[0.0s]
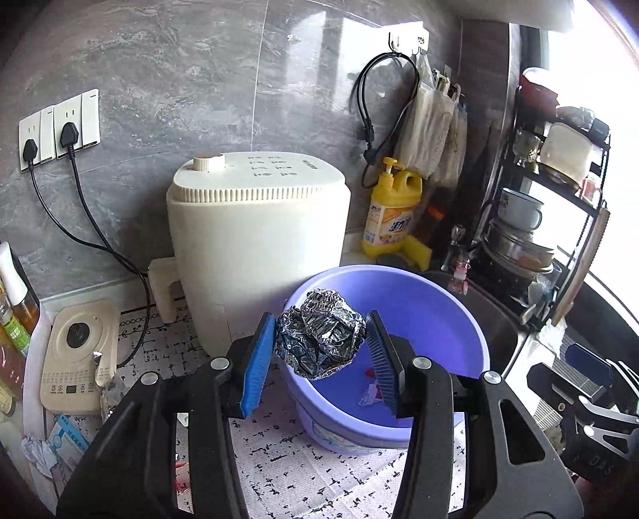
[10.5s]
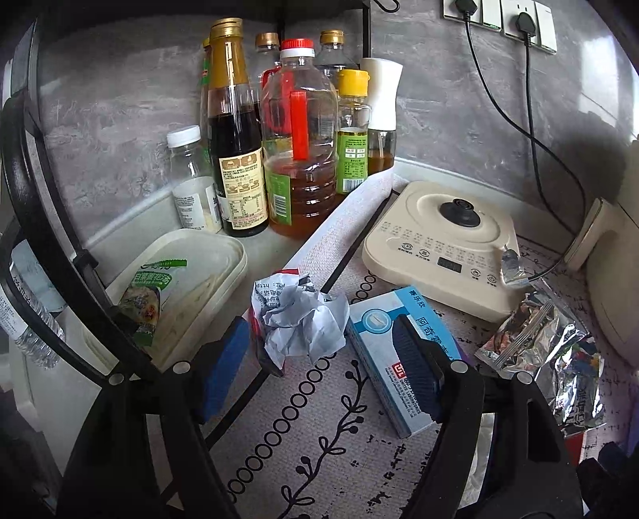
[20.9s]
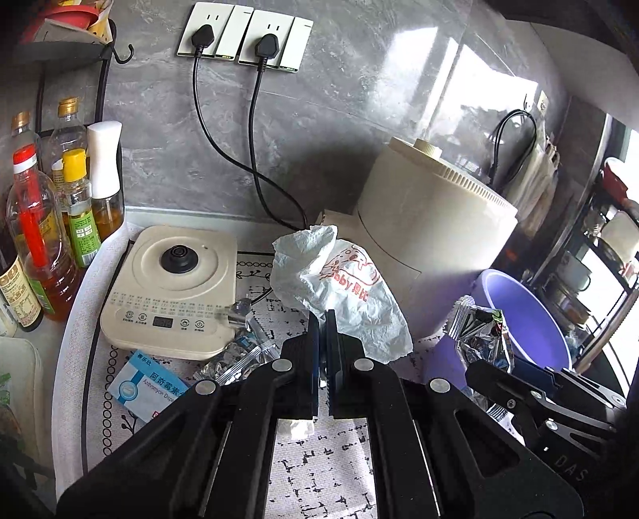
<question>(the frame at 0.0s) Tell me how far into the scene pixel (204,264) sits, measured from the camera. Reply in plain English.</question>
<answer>I'd estimate 0.214 metres.</answer>
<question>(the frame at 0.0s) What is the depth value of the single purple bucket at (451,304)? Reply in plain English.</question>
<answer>Roughly 0.238 metres.</answer>
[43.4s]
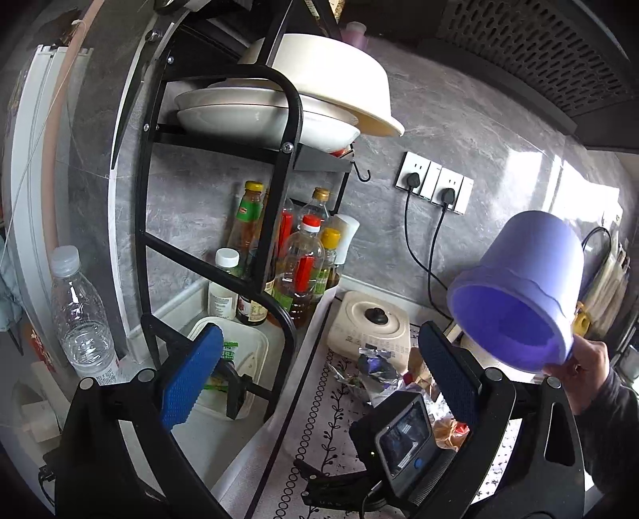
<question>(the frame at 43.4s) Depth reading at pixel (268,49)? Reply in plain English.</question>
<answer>Approximately 0.129 metres.</answer>
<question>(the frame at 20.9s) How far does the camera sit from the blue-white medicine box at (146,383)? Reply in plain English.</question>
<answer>Close to 0.172 metres.</answer>
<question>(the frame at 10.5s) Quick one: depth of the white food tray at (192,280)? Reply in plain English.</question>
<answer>The white food tray at (192,280) sits about 0.206 metres away.</answer>
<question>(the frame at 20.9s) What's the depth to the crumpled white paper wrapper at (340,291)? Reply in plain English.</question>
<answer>0.128 metres or so.</answer>
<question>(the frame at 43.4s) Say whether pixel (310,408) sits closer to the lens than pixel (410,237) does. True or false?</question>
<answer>True</answer>
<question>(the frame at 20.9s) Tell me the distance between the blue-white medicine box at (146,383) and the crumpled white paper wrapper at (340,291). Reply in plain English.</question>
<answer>roughly 0.214 metres</answer>
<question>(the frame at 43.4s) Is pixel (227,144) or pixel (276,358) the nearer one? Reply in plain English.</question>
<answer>Going with pixel (227,144).</answer>
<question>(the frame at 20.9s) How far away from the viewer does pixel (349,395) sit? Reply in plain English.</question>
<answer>0.070 metres.</answer>
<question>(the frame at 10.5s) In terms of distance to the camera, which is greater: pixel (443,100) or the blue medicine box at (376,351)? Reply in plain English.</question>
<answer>Pixel (443,100) sits farther back.</answer>
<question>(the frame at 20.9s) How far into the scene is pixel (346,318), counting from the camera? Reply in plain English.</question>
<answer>Roughly 0.129 metres.</answer>
